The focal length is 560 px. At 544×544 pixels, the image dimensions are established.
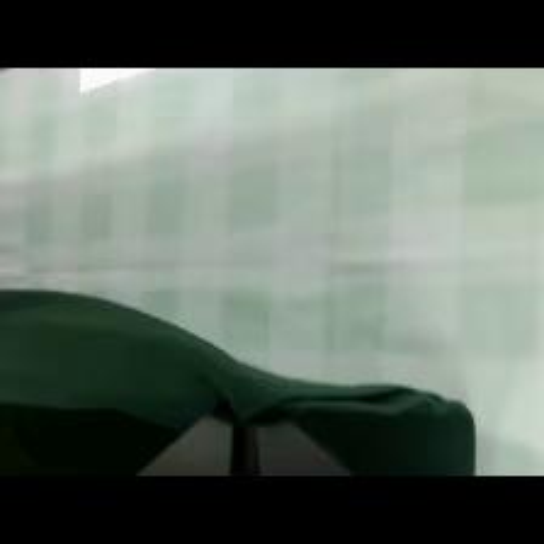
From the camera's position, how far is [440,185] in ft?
1.01

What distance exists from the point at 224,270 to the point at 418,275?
0.442 feet

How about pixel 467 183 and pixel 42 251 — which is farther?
pixel 42 251

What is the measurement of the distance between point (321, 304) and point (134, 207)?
181mm

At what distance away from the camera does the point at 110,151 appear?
46.0cm

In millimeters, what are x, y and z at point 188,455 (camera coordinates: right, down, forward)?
(-12, 39, 141)

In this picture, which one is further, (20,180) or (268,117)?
(20,180)

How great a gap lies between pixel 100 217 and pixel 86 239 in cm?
2.4

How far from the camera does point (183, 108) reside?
16.42 inches

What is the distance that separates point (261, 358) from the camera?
0.37 meters

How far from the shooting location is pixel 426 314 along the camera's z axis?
0.31 m

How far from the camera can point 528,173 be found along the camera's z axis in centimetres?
28.5

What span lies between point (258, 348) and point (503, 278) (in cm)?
15.4

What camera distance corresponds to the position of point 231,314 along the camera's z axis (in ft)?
1.26

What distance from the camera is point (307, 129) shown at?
1.171 feet

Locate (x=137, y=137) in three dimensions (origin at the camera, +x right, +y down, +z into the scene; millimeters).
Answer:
(-79, -131, 442)

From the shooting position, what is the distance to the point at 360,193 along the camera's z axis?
335 mm

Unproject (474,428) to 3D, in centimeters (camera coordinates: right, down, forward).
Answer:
(12.5, 6.6, 29.3)

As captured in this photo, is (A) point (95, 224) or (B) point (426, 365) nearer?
(B) point (426, 365)
